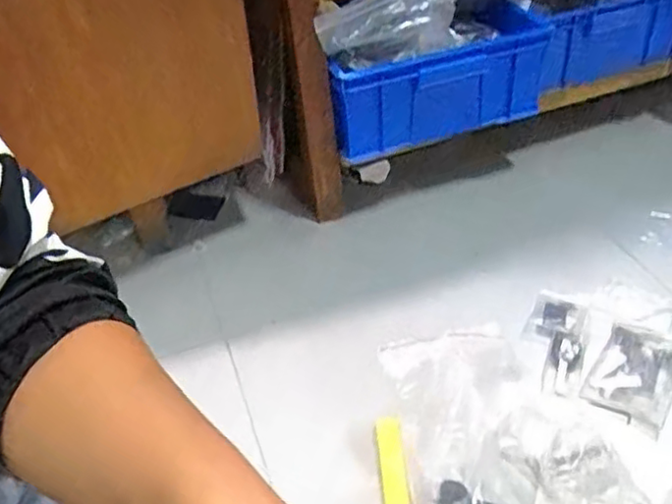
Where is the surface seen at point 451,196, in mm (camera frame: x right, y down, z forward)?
(194, -93, 1103)

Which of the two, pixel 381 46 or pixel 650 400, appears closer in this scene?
pixel 650 400

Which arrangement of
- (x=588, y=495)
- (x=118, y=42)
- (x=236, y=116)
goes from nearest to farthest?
(x=588, y=495) < (x=118, y=42) < (x=236, y=116)

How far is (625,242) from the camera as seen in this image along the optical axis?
1.030 metres

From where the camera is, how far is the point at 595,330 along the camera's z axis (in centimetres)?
84.1

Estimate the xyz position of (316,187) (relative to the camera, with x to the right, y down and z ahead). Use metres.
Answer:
(-0.031, -0.106, 1.072)

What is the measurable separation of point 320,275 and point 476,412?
1.274ft

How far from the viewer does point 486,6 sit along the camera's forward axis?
3.295ft

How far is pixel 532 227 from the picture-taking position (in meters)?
1.084

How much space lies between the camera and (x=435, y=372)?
64.7 centimetres

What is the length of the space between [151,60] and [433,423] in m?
0.517

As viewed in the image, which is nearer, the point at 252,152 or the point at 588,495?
the point at 588,495

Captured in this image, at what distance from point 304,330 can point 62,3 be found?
20.24 inches

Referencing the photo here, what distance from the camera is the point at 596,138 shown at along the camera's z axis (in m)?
1.119

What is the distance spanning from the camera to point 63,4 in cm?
72.4

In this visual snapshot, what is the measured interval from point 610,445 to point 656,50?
26.80 inches

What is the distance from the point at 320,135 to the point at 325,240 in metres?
0.161

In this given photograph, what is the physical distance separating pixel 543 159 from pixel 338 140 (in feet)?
1.306

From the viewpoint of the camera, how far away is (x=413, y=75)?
2.884 feet

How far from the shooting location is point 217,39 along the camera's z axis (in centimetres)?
78.2

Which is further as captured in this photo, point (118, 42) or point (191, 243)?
point (191, 243)

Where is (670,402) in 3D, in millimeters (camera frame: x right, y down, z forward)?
(381, 171, 757)

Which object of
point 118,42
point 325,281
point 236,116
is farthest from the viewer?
point 325,281
